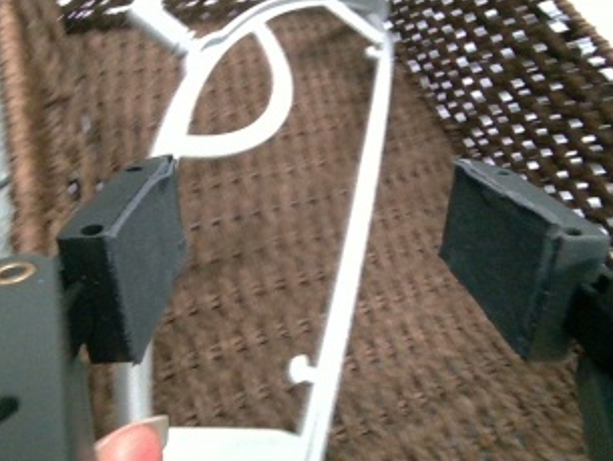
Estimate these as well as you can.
Q1. How far does the basket wall at 567,99 lie from the point of view of this shot, in meters?
A1. roughly 0.237 metres

Q2. Which one is more distant from the lens: the spot at pixel 41,238 or the spot at pixel 437,43?
A2. the spot at pixel 437,43

Q3. Would you say the spot at pixel 409,447 sits under 0.1 metres away from the camera?
A3. no

Q4. For the log: distance between the spot at pixel 409,447 and the spot at pixel 41,238, in meters?
A4. roughly 0.184 metres

Q5. camera to the spot at pixel 220,218 distance pls
Give it in meters.
A5. roughly 0.250 metres

Q6. Depth of the spot at pixel 471,437 from the viewer, in meters?
A6. roughly 0.220 metres

Q7. Depth to the spot at pixel 511,417, please. Give it in meters.
A7. roughly 0.230 metres

Q8. the depth at the spot at pixel 539,19, in meters?
A8. roughly 0.243 metres

